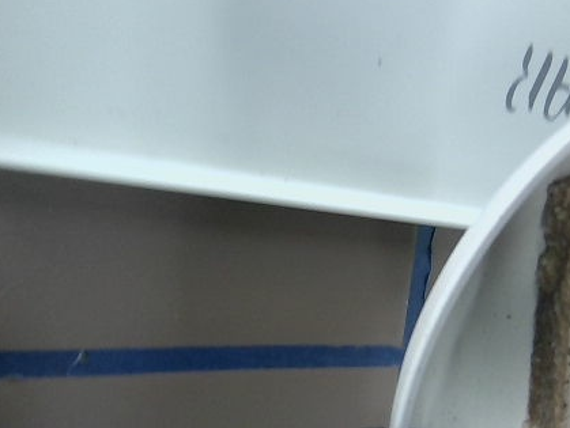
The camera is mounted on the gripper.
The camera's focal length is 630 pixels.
(1) Looking at this photo, would you say pixel (x=25, y=79) is nearer to the camera than pixel (x=479, y=238)? Yes or no?
Solution: No.
(2) Depth reading at pixel (x=400, y=336)? Answer in a sentence.
Solution: From the viewpoint of this photo, pixel (x=400, y=336) is 11.1 inches away.
(3) depth of pixel (x=431, y=79)
Answer in a sentence.
Solution: By my estimate, pixel (x=431, y=79) is 10.7 inches from the camera.
(4) distance from camera to pixel (x=139, y=317)? Answer in a sentence.
Solution: From the lens, pixel (x=139, y=317) is about 9.5 inches away.
(5) At what distance from the camera does pixel (x=98, y=253) appear? Answer in a sentence.
Solution: Pixel (x=98, y=253) lies at roughly 9.3 inches from the camera.
(6) How far back from the lens is pixel (x=324, y=271)? Answer in a sentence.
Solution: Pixel (x=324, y=271) lies at roughly 10.5 inches from the camera.
